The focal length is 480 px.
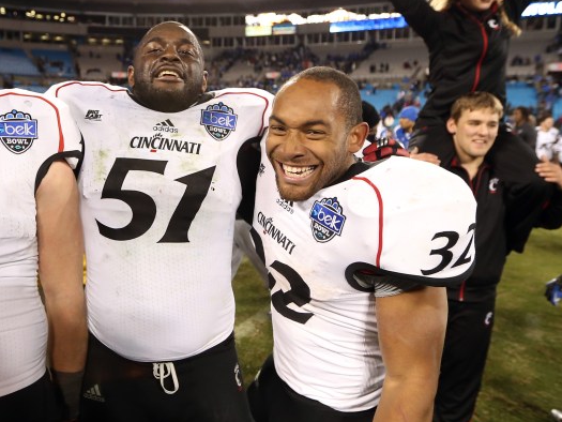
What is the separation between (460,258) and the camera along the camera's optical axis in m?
1.70

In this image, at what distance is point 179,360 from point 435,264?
3.71 feet

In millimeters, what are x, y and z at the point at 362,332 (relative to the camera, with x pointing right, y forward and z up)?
(288, 1883, -454)

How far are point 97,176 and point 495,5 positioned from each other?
9.14ft

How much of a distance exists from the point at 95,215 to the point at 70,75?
40.0 meters

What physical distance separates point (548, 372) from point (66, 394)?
4.33 meters

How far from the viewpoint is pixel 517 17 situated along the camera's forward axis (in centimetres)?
356

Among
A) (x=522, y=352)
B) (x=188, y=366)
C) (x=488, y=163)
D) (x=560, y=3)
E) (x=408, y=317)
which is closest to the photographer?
(x=408, y=317)

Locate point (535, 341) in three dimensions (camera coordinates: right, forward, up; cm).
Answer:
(248, 532, -129)

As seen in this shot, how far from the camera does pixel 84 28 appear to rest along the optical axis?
1482 inches

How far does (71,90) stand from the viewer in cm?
227

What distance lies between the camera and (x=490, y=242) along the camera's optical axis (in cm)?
327

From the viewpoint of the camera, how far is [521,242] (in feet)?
11.4

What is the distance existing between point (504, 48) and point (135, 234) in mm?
2883

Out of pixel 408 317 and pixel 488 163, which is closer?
pixel 408 317

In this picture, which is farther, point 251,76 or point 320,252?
point 251,76

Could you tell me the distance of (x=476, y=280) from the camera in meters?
3.24

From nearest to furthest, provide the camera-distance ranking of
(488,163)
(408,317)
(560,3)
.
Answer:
(408,317) < (488,163) < (560,3)

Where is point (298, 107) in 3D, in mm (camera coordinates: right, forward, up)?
(51, 1815, 384)

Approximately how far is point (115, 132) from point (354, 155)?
1.08m

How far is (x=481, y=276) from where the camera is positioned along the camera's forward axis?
3235 millimetres

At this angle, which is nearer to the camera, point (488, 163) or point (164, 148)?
point (164, 148)

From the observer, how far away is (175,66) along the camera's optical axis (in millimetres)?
2183
